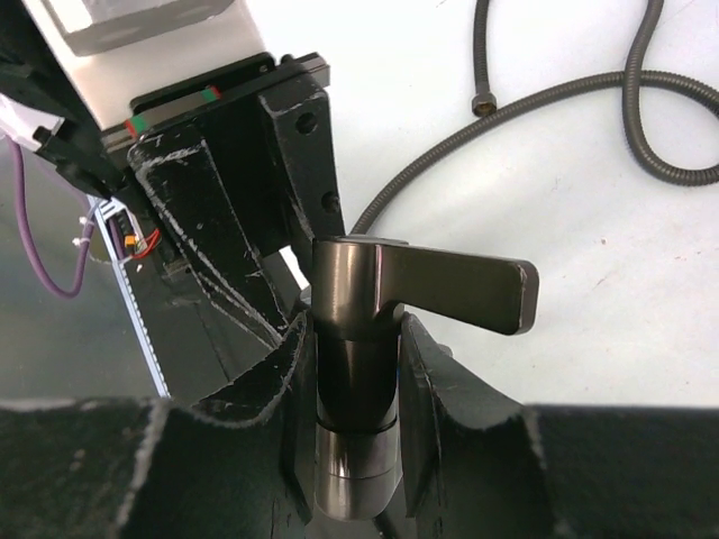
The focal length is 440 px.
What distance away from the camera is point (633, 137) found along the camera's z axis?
390mm

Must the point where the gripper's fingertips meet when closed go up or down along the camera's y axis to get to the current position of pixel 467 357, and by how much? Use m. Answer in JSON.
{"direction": "down", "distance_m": 0.055}

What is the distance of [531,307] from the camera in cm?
9.2

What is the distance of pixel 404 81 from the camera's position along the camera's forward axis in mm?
483

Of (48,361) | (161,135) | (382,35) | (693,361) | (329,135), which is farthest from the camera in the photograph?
(382,35)

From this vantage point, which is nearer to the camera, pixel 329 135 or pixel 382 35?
pixel 329 135

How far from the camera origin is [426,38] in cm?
49.6

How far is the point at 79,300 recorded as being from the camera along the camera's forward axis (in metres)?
0.479

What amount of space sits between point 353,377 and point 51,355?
1.555 ft

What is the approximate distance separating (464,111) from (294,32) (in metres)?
0.253

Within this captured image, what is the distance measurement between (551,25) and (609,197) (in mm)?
212

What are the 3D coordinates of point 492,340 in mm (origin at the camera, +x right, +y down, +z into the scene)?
(108, 58, 371)

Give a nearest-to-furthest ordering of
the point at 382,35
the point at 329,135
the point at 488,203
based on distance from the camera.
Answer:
the point at 329,135 → the point at 488,203 → the point at 382,35

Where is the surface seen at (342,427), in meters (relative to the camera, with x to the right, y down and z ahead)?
(-0.007, 0.046, 0.131)

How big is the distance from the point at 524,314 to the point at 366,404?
2.36 inches

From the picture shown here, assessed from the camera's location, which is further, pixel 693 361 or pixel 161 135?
pixel 693 361

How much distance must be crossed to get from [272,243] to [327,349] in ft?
0.315

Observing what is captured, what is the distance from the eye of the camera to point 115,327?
1.494 feet

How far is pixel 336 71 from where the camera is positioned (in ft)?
1.677

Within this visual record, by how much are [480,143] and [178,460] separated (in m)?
0.441

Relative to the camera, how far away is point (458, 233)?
410 mm

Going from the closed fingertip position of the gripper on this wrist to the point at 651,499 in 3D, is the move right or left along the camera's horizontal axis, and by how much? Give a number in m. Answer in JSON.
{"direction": "right", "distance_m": 0.021}

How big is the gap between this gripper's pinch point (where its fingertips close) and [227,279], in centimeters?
5.1

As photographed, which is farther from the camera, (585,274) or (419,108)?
(419,108)

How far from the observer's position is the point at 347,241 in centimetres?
12.6

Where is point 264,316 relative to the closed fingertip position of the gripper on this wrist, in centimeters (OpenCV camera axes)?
(-3.7, 0.0, 1.9)

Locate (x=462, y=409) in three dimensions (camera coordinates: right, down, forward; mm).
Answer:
(16, 22, 71)
